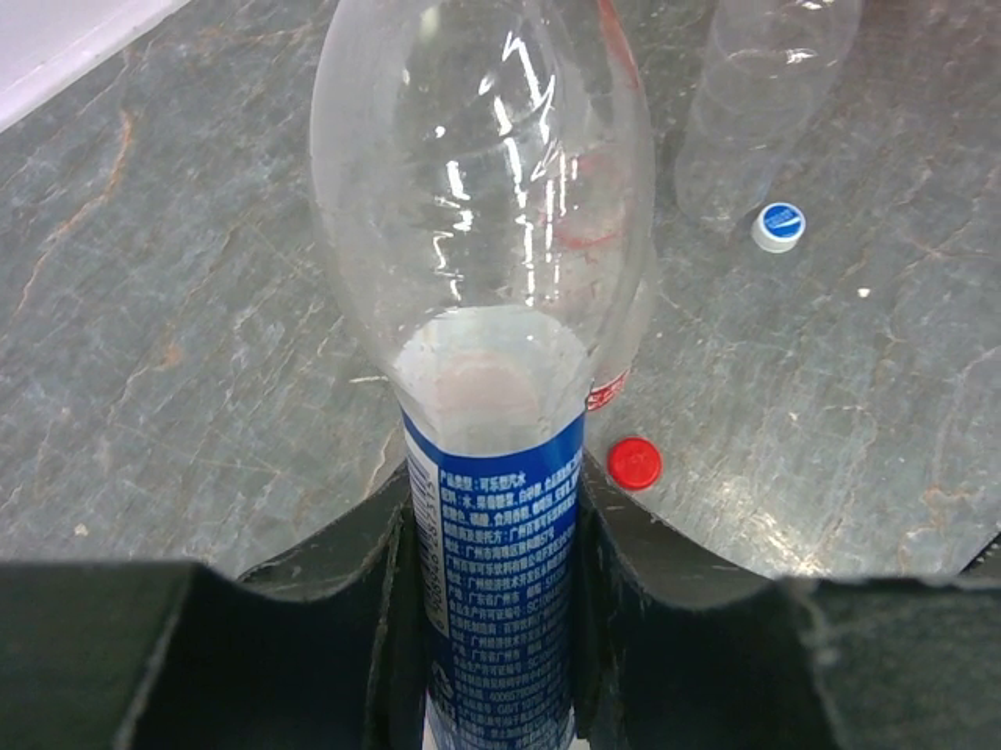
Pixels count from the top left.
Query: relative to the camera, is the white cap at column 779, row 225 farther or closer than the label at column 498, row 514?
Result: farther
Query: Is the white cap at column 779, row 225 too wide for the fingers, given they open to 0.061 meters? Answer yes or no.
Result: no
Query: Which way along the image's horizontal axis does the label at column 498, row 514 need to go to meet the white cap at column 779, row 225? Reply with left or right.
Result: right
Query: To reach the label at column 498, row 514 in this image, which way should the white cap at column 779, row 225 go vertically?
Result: down
